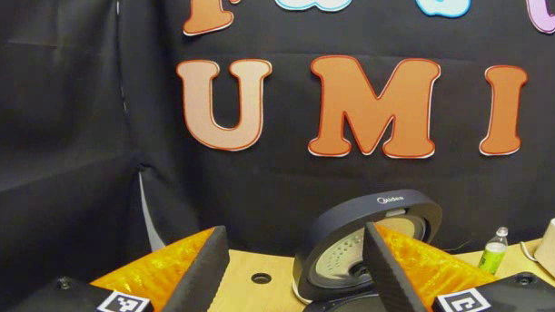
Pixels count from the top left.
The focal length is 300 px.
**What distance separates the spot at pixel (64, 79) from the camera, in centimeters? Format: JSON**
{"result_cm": 66.5}

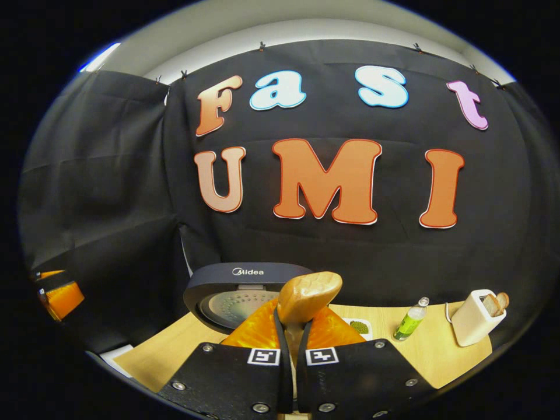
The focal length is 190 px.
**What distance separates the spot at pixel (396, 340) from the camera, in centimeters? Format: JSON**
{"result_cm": 35.1}

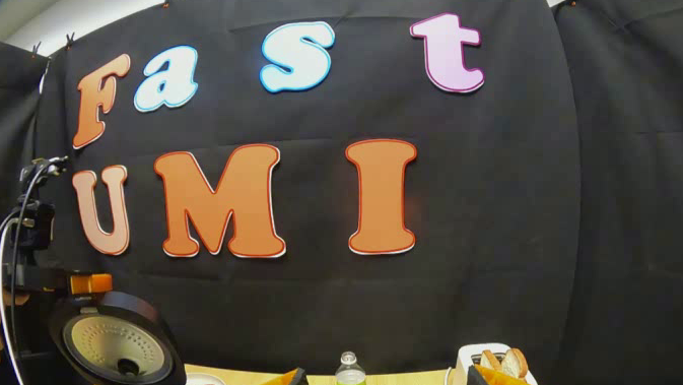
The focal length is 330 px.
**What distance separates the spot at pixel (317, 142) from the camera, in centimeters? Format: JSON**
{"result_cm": 78.8}

